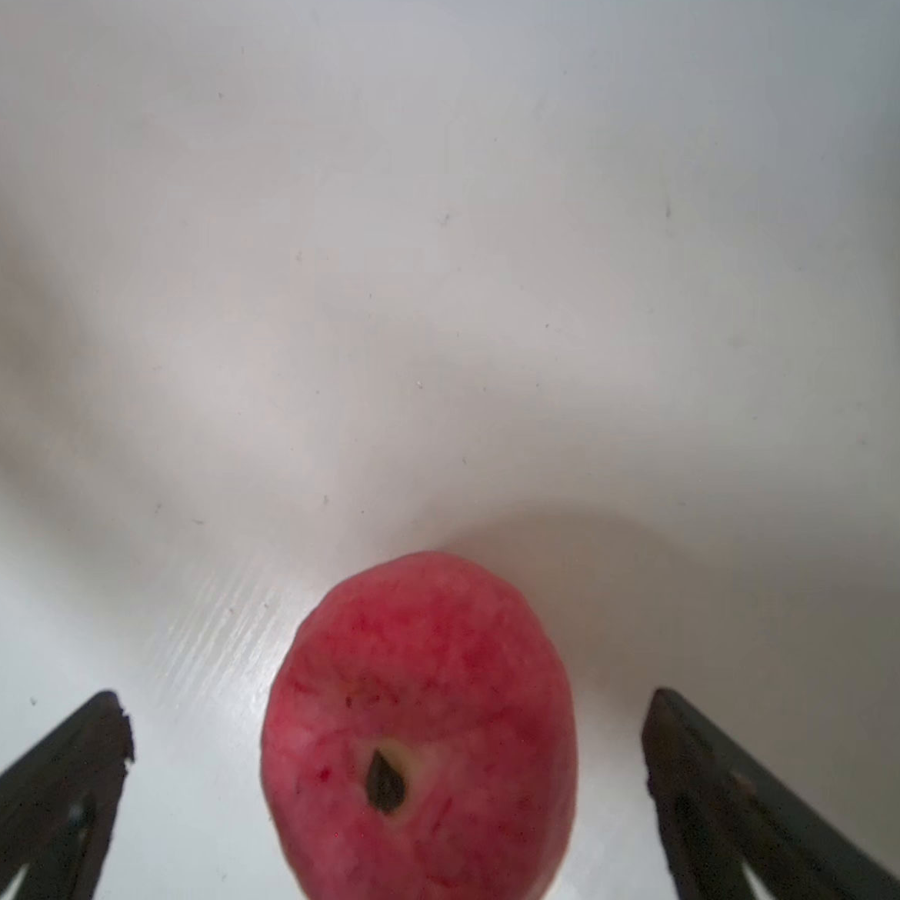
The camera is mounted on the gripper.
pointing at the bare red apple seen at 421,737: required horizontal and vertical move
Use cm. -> 0.8 cm to the right, then 0.0 cm down
